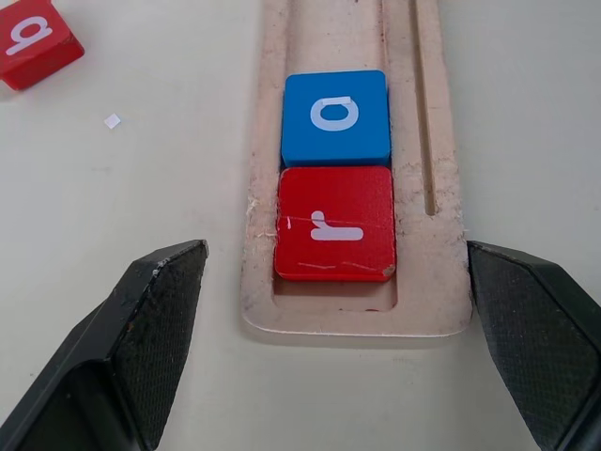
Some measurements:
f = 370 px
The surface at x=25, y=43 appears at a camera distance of 0.137 metres.
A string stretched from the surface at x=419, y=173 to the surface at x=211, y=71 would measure 0.081 metres.
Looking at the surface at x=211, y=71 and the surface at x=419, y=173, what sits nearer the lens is the surface at x=419, y=173.
